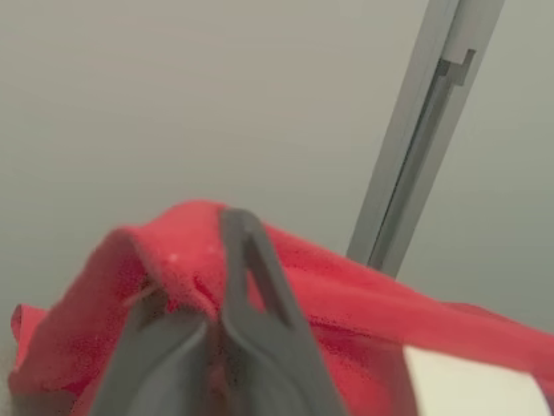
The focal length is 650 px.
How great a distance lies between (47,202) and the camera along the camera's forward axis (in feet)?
1.835

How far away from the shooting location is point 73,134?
539mm

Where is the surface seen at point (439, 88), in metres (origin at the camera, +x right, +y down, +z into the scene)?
(0.154, -0.114, 0.629)

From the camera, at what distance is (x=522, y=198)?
710 millimetres

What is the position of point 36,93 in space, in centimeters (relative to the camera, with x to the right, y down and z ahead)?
(-19.5, -9.3, 51.6)

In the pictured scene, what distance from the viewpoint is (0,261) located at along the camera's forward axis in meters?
0.571

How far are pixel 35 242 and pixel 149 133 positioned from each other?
144mm

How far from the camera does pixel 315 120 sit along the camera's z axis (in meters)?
0.595

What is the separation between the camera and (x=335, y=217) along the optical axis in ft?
2.125

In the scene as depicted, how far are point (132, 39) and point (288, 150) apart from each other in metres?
0.174

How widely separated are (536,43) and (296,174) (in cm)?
25.9

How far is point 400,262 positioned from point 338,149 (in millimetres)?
160

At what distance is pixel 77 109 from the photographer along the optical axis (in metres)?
0.531

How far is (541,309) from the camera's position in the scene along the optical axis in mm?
784

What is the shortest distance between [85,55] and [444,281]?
453mm

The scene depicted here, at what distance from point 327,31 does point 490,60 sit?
173 millimetres

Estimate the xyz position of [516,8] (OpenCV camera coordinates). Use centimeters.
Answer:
(22.1, -18.4, 61.0)

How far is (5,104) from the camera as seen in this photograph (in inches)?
20.18
